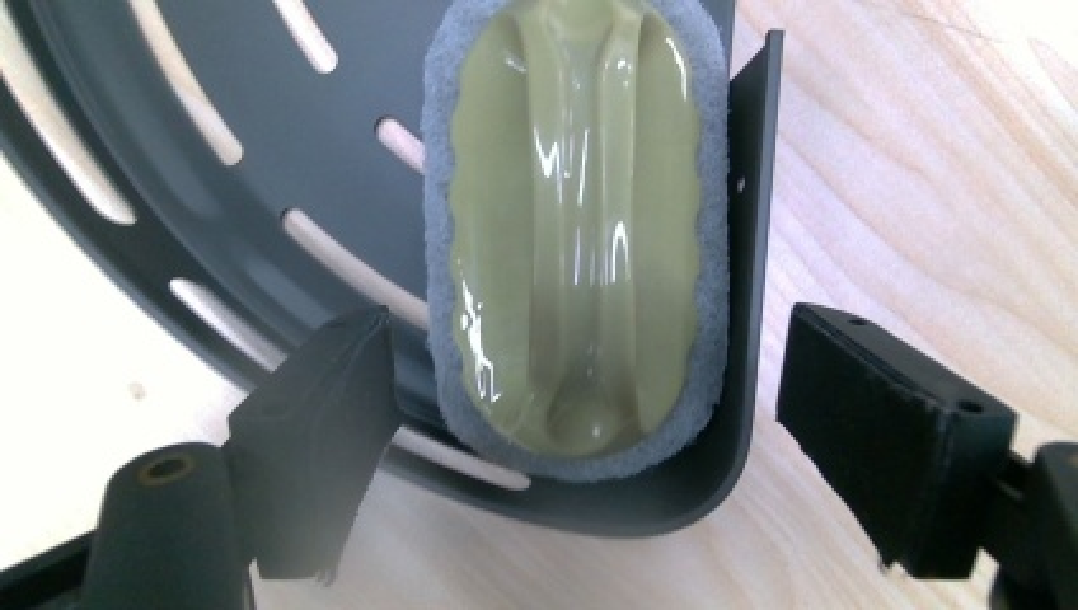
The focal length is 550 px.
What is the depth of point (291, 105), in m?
0.166
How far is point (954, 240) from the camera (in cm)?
16.6
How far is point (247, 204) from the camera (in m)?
0.169
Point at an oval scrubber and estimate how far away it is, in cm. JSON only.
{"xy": [573, 108], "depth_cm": 12.2}
